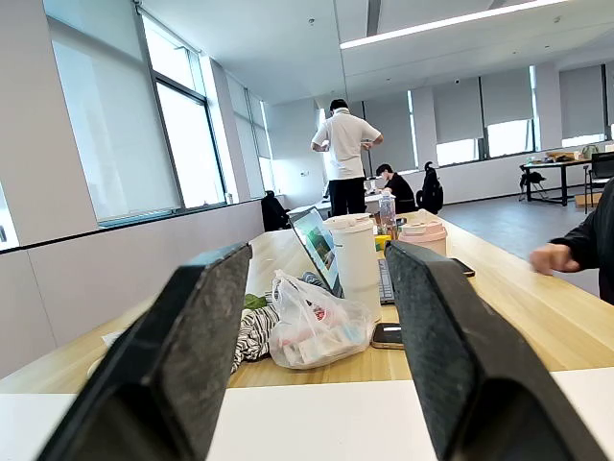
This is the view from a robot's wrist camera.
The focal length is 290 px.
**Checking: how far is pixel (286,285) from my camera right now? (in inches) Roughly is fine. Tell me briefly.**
Measured from the camera, pixel (286,285) is 22 inches away.

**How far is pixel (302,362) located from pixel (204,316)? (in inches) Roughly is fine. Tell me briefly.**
The segment joining pixel (302,362) and pixel (204,316) has a length of 17 inches.

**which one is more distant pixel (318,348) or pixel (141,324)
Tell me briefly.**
Of pixel (318,348) and pixel (141,324), the one with the larger depth is pixel (318,348).

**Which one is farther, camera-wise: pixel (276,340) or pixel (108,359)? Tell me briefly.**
Comparing pixel (276,340) with pixel (108,359), the object at greater depth is pixel (276,340).

